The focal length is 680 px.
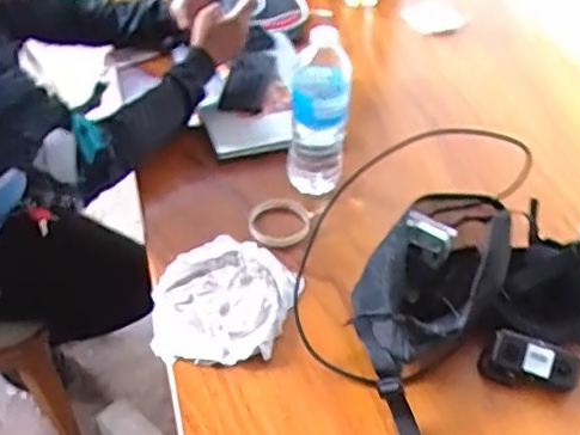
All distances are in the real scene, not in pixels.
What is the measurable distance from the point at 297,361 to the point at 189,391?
13.0 centimetres

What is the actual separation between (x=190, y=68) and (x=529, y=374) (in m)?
0.635

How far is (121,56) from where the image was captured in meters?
1.224

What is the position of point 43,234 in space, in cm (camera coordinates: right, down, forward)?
(-45.4, 3.2, 128.1)

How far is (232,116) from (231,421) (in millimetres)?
533

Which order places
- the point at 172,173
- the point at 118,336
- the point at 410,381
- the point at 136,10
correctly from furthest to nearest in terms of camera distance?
the point at 118,336
the point at 136,10
the point at 172,173
the point at 410,381

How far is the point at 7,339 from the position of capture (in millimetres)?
1266

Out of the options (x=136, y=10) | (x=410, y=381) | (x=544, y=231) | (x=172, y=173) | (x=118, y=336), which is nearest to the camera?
(x=410, y=381)

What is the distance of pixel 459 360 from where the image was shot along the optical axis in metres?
0.823

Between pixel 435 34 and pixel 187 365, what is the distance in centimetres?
87.2

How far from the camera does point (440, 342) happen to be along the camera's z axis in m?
0.828

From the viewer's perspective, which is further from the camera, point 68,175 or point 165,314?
point 68,175

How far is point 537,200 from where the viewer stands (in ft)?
3.157

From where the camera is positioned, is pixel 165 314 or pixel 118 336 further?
pixel 118 336

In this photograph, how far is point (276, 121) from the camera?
1092 millimetres

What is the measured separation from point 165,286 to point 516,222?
1.546ft

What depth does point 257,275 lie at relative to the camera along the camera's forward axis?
90.6 cm

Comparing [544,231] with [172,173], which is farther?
[172,173]

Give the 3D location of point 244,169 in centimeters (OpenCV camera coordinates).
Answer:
(-7.3, -7.8, 110.4)

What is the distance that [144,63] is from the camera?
1244 mm

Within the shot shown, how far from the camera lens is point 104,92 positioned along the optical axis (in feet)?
4.230

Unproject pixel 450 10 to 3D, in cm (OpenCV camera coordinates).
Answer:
(33.6, -43.6, 140.9)

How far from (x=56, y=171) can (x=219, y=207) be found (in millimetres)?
260
